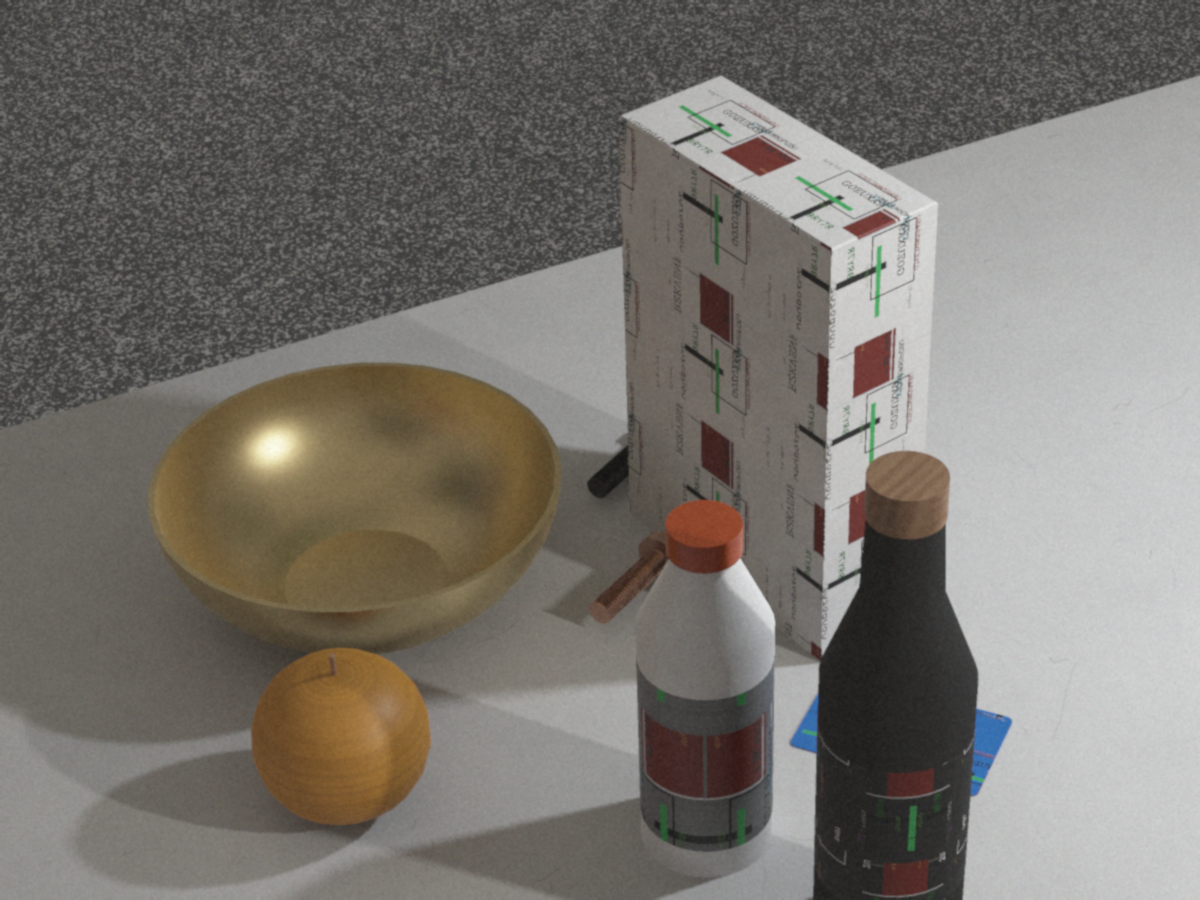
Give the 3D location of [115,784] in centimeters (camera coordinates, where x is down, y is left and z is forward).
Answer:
(14.6, 21.2, 117.5)

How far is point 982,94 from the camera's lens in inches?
118.47

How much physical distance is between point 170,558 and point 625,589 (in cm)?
21.0

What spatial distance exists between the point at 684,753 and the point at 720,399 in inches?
7.69

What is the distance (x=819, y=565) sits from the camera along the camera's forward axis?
47.01 inches

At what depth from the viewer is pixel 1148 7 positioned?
10.384 feet

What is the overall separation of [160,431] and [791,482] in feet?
1.22

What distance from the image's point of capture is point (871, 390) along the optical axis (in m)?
1.15

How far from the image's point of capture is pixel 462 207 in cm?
284.6

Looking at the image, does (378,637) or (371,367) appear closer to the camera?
(378,637)

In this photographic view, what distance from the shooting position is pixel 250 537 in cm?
129.2

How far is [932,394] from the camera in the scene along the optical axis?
4.568 ft

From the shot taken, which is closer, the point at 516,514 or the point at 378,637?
the point at 378,637

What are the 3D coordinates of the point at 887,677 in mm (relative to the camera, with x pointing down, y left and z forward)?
(83, -105, 982)

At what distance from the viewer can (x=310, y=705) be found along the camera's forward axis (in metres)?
1.11

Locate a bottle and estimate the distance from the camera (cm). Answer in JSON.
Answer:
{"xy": [705, 700], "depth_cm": 106.0}

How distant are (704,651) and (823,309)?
0.16m

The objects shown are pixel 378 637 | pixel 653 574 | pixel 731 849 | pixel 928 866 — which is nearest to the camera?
pixel 928 866
